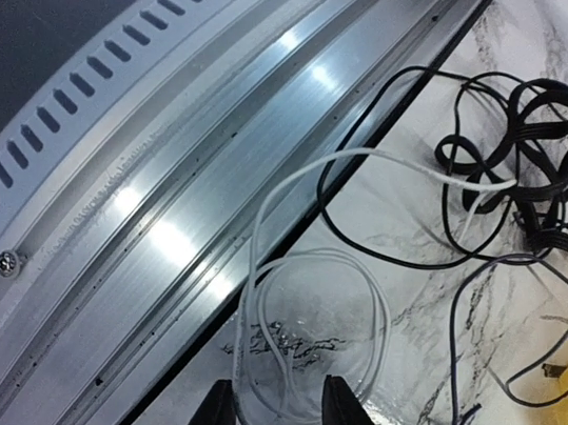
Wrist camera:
[INFO] the point at (191, 311) camera range: 12.1 centimeters
[INFO] depth to the point at (279, 375): 11.9 centimeters
[INFO] sensor-to-point at (429, 213) distance: 13.5 centimeters
[INFO] the point at (110, 336) depth: 11.6 centimeters
[INFO] straight-line distance the point at (279, 375) to the point at (21, 119): 15.2 centimeters
